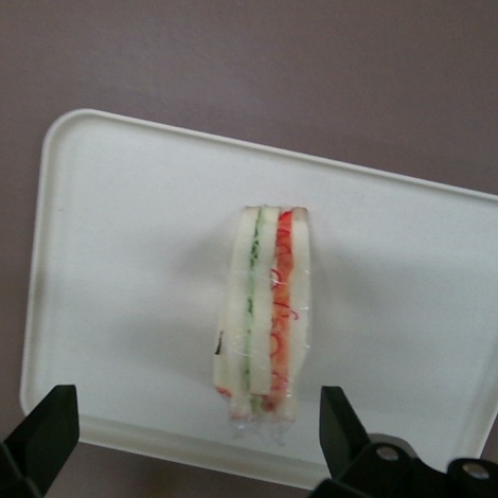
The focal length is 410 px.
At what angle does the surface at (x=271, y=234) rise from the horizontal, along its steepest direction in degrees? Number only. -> 48
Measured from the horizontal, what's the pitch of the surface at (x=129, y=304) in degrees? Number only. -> 0
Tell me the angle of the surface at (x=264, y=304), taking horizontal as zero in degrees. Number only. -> 24
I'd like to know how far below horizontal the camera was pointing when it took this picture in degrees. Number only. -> 79
